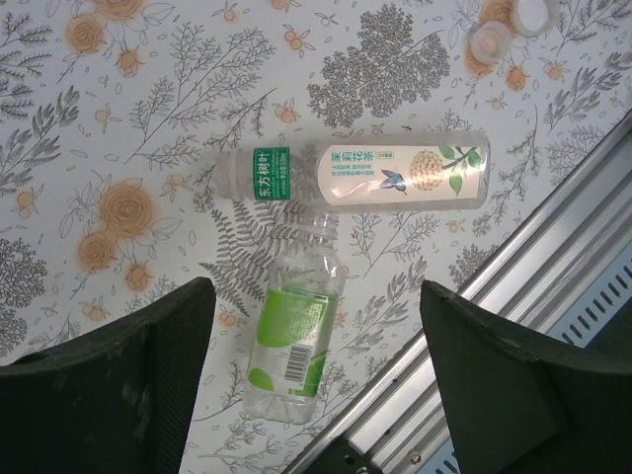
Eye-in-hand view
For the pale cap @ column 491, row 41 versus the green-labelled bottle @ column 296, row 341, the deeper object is the pale cap.
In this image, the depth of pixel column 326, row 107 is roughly 13 in.
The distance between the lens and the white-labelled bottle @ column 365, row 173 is 11 in.
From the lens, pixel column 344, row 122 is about 13 in away.
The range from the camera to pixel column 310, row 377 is 11 in.
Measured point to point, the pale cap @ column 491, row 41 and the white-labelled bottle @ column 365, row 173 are 7 in apart.
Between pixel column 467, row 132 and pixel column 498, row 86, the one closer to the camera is pixel column 467, row 132.
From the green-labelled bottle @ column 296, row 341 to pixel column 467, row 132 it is 8 in.
